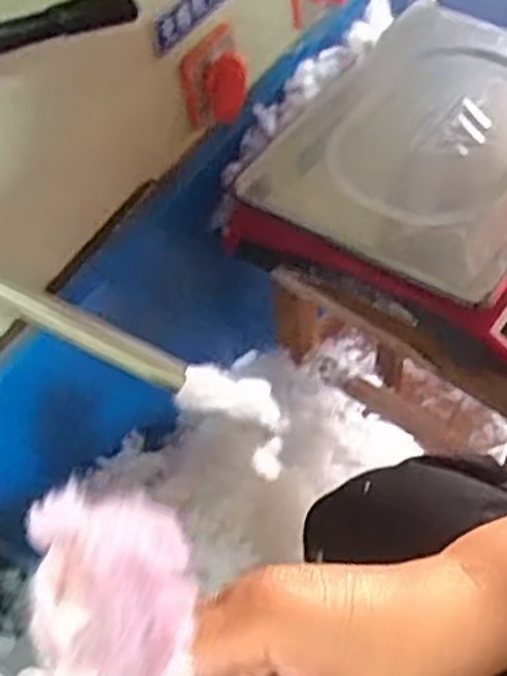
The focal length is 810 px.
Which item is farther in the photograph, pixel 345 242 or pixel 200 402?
pixel 345 242

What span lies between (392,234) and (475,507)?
223 millimetres

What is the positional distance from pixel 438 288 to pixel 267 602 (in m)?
0.377

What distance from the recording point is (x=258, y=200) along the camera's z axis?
2.104 feet

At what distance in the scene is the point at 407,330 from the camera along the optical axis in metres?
0.666

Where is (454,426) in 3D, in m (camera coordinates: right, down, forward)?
(0.281, 0.124, 1.097)

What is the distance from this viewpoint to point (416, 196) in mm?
624

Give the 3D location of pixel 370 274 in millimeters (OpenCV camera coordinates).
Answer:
(91, -48, 627)

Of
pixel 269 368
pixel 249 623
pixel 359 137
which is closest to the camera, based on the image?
pixel 249 623

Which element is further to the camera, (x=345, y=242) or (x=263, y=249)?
(x=263, y=249)

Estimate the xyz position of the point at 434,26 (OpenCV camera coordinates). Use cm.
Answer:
(16.4, -27.7, 74.3)

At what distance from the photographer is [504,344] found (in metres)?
0.584

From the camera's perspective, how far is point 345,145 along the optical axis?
0.663 m

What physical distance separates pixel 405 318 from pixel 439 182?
108 millimetres

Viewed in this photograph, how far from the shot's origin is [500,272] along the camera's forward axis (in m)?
0.604

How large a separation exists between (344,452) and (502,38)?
40.9 cm

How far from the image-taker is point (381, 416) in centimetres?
85.3

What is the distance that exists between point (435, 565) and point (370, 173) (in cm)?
41.3

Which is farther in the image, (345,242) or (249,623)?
(345,242)

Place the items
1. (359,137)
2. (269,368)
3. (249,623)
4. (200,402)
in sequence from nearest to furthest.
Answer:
(249,623) < (200,402) < (359,137) < (269,368)

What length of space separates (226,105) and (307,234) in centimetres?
12.1

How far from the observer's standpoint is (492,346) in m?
0.593

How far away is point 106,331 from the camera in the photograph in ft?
1.037
